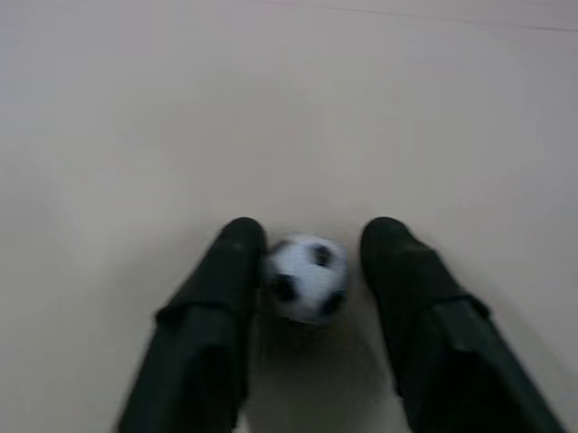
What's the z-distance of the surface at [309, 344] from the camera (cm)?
Around 8 centimeters.
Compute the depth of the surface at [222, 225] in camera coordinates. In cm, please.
Around 10 centimeters.
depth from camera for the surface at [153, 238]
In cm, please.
Around 10 centimeters.
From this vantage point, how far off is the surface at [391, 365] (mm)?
Around 73 millimeters.
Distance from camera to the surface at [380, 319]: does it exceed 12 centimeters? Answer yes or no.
No.
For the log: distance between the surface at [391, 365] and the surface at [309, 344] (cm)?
Around 2 centimeters.
